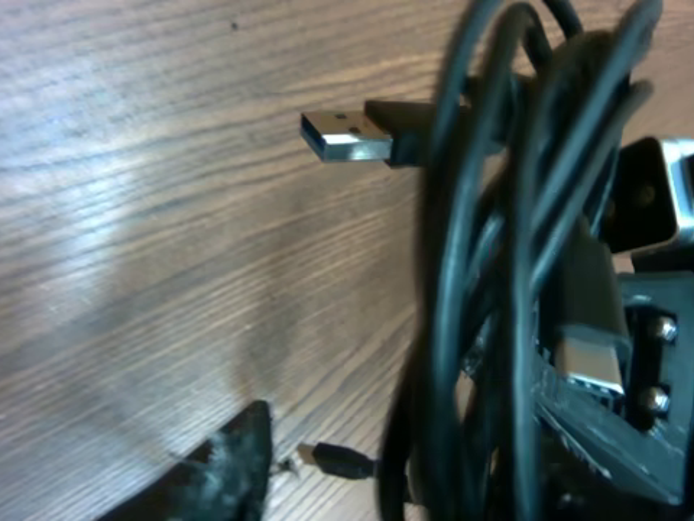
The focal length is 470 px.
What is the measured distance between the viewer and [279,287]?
0.28 meters

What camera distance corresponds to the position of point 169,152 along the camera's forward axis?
24.6 cm

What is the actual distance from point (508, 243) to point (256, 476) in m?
0.06

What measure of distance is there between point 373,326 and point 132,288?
150 millimetres

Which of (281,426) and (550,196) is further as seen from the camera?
(281,426)

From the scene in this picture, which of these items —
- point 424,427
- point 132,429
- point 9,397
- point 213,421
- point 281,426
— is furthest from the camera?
point 281,426

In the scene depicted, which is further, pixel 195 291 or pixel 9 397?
pixel 195 291

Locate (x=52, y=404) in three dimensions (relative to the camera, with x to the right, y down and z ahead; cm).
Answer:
(-13.1, 6.4, 22.2)

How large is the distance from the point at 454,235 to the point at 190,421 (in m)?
0.22

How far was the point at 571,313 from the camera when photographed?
0.296 feet

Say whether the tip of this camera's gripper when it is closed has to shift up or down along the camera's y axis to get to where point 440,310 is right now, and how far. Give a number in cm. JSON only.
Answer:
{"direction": "up", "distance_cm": 2.6}

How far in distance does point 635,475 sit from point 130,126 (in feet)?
0.81

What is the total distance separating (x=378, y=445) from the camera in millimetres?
323

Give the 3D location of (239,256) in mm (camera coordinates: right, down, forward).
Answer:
(-59, -2, 267)

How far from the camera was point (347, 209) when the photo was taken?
0.30 meters

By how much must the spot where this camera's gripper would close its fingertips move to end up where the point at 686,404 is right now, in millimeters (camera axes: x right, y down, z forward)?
(87, 7, 27)

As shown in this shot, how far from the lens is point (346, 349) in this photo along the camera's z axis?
307mm

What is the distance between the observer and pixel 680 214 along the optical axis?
156 millimetres

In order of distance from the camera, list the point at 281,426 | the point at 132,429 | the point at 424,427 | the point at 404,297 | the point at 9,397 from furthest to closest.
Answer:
the point at 404,297 > the point at 281,426 > the point at 132,429 > the point at 9,397 > the point at 424,427

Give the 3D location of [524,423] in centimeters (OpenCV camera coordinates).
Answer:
(2.8, 2.6, 7.2)

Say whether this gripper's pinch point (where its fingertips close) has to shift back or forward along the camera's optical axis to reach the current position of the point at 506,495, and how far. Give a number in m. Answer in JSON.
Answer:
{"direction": "back", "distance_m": 0.024}

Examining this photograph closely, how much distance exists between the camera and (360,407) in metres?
0.32

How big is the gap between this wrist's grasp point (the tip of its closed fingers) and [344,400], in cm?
22.0

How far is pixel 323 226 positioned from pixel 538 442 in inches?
9.17

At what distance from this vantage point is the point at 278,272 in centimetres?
27.9

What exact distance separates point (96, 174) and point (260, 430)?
18.6cm

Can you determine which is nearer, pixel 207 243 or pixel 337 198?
pixel 207 243
